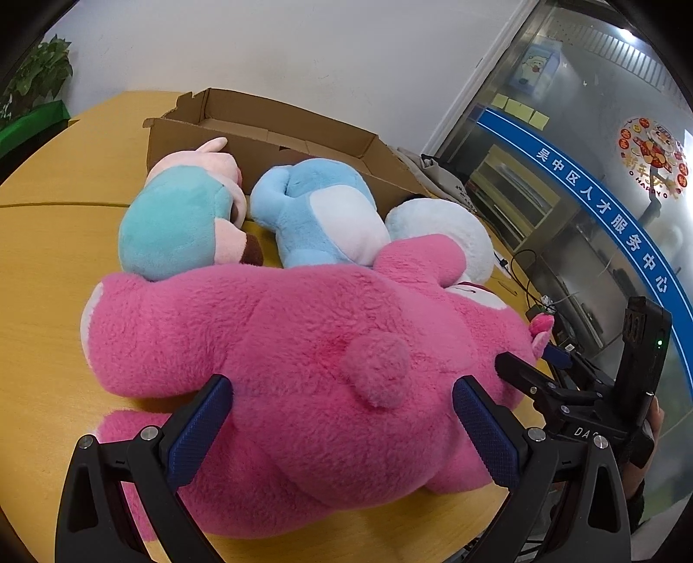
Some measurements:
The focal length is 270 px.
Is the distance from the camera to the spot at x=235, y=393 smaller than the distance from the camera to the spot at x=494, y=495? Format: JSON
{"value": true}
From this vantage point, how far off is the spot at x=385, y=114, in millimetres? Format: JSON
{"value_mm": 870}
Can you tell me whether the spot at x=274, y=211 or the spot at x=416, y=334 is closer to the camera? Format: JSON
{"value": "spot at x=416, y=334"}
